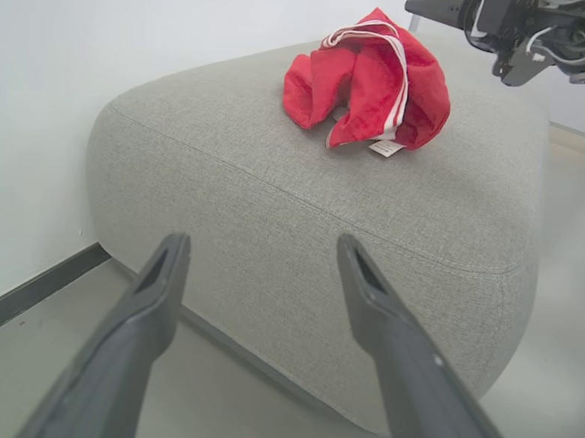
Question: From the camera, how far is pixel (x=13, y=278)? In centimetres, please.
Answer: 50.2cm

Question: Am I right that pixel (x=570, y=166) is closer to the camera than pixel (x=154, y=169), or not?
Answer: no

Question: What's the depth of pixel (x=89, y=127) in this frame? In centimetres, please.
Answer: 51.4cm

Question: Could you estimate how far pixel (x=361, y=3) is from the camera? In centimetres, please.
Answer: 113.5cm

Question: Pixel (x=57, y=288) or pixel (x=280, y=26): which one is farther away from the camera?
Answer: pixel (x=280, y=26)

